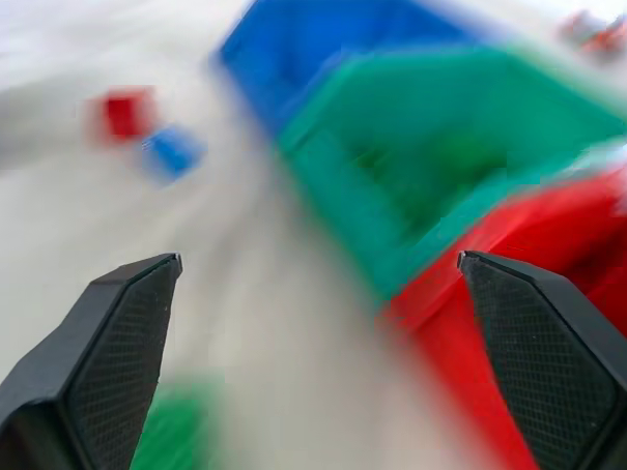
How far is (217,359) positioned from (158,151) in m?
0.146

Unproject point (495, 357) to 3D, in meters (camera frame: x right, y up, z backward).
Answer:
(0.038, -0.026, -0.087)

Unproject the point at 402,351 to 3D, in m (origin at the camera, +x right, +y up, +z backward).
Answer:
(0.042, -0.056, -0.197)

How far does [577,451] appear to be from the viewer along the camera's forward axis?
6.3cm

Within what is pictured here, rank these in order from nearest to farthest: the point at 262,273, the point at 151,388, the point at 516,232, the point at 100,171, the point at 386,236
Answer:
1. the point at 151,388
2. the point at 516,232
3. the point at 386,236
4. the point at 262,273
5. the point at 100,171

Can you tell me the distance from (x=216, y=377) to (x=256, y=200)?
117mm

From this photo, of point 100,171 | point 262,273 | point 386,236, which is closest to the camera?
point 386,236

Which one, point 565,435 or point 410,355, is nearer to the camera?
point 565,435

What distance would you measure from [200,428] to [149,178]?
0.162 metres

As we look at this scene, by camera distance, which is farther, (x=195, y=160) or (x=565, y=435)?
(x=195, y=160)

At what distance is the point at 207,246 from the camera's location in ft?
0.748

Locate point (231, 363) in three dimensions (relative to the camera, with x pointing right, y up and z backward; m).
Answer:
(-0.037, -0.057, -0.181)

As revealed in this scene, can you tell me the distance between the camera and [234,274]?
217 millimetres

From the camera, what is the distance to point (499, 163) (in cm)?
28.9

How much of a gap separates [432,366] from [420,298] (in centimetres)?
4.3

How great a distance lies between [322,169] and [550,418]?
168mm

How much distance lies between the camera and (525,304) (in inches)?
3.02

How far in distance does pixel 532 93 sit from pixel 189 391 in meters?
0.273

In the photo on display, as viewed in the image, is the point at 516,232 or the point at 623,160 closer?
the point at 516,232

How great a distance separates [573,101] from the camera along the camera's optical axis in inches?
10.02

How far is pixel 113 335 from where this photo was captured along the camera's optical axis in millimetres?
65

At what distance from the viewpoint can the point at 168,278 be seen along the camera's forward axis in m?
0.093

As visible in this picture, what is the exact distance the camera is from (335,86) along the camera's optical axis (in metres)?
0.229
